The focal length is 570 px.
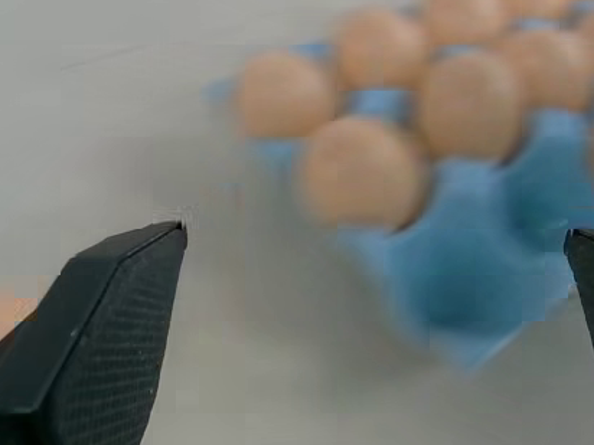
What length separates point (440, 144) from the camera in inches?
7.66

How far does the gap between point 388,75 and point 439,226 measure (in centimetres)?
6.8

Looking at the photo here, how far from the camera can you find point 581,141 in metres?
0.19

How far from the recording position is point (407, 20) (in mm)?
219

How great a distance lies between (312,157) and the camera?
0.18 metres

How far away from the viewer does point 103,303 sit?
0.227 feet

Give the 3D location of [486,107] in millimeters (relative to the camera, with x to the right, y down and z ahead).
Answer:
(65, -40, 191)

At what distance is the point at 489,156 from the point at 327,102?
6.0cm

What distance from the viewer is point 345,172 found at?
17.5cm

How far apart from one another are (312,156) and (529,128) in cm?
8.0

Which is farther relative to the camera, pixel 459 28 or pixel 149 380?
pixel 459 28

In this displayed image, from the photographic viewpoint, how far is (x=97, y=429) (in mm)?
68

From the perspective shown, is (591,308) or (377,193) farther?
(377,193)

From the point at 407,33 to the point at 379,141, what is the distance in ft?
0.21

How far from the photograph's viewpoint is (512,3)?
0.24 meters

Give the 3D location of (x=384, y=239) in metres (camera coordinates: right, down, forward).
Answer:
(0.026, 0.005, 0.170)

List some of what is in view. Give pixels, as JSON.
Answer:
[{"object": "carton", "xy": [482, 271]}]

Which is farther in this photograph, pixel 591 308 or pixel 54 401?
pixel 591 308
